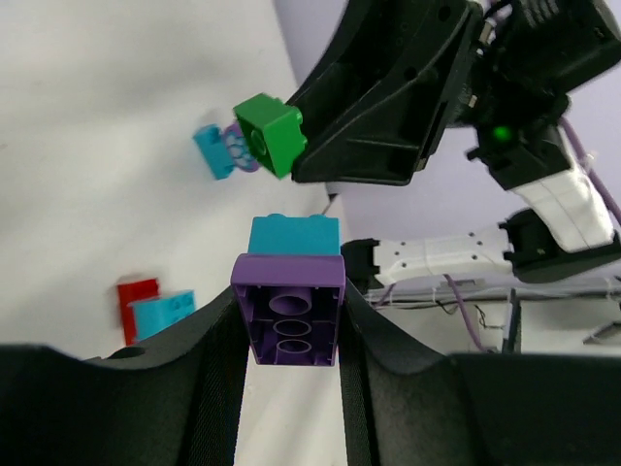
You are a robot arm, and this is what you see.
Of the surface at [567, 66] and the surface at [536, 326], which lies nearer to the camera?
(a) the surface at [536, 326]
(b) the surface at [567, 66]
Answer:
b
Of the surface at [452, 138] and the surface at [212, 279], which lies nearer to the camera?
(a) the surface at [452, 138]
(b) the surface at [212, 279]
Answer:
b
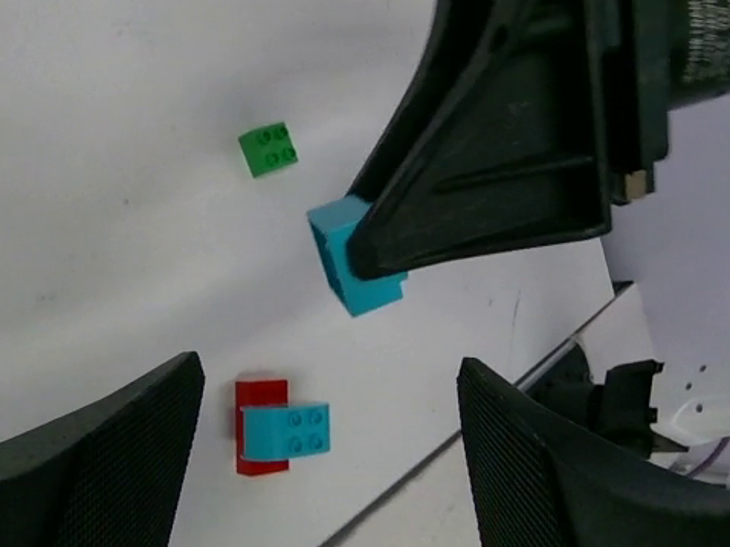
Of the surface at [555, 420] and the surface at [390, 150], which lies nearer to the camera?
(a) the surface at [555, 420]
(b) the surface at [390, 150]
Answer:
a
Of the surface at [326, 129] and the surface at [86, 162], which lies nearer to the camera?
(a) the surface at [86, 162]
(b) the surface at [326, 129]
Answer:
a
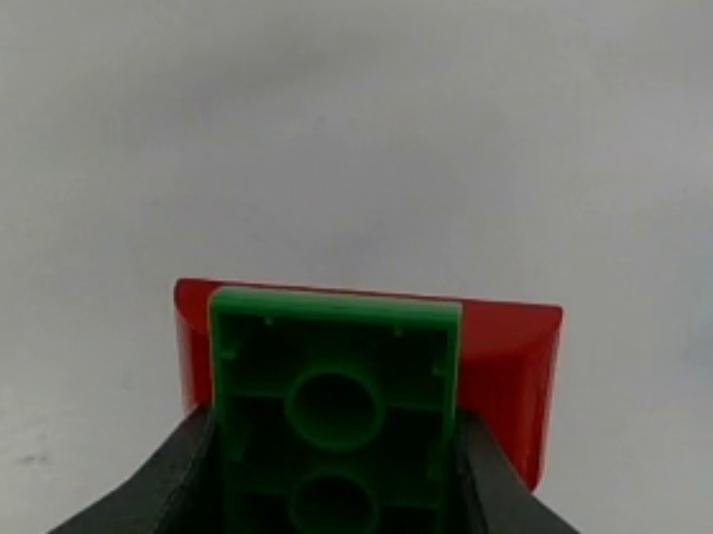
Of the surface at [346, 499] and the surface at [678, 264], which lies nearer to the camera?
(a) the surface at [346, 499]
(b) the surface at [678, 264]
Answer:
a
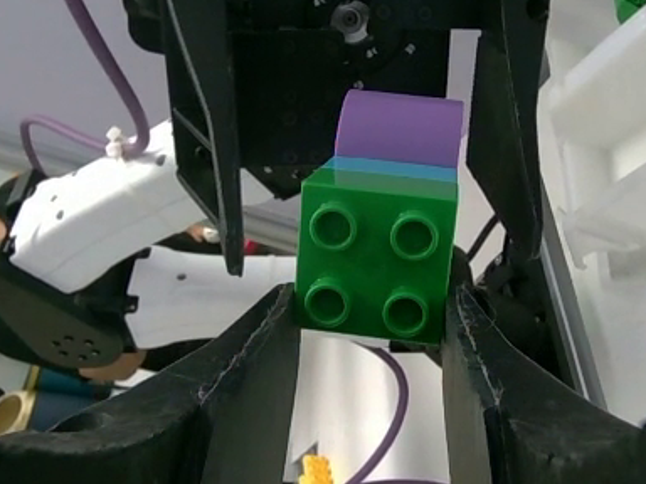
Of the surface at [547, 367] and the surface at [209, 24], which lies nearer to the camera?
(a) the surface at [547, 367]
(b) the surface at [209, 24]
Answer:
b
